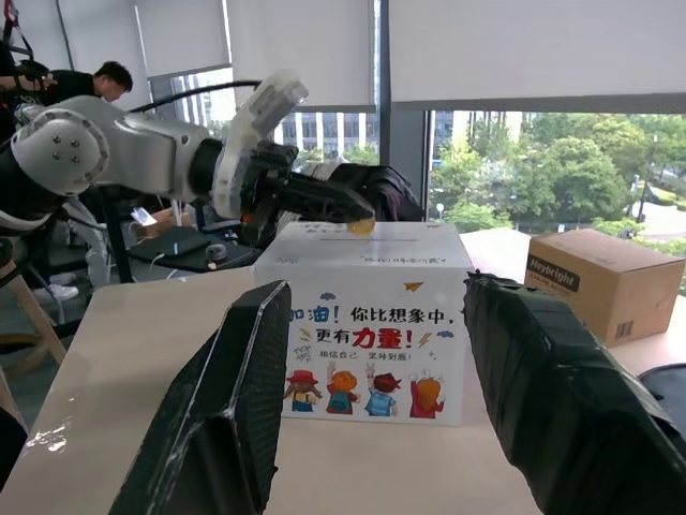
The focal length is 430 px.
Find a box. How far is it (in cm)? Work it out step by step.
Position in the image: (377, 346)
Endpoints: (356, 419), (364, 236)
Span in the image = sqrt((364 - 356)^2 + (419 - 236)^2) = 183 px
True span: about 15.0 cm
Depth = focal length * true span / span in the image = 430 * 15.0 / 183 = 35.2 cm
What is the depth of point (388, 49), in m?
1.068
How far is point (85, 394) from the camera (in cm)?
39.6
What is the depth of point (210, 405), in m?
0.061
